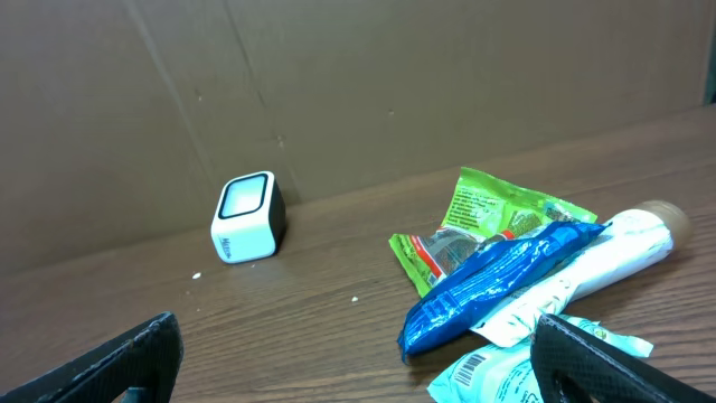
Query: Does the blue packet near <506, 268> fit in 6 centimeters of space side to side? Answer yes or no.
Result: yes
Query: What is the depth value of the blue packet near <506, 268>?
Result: It's 28.7 centimeters away.
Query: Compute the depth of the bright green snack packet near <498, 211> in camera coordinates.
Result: Maybe 38.4 centimeters.
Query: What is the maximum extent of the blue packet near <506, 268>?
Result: close to 17.0 centimeters
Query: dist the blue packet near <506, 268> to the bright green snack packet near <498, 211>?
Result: It's about 11.0 centimeters.
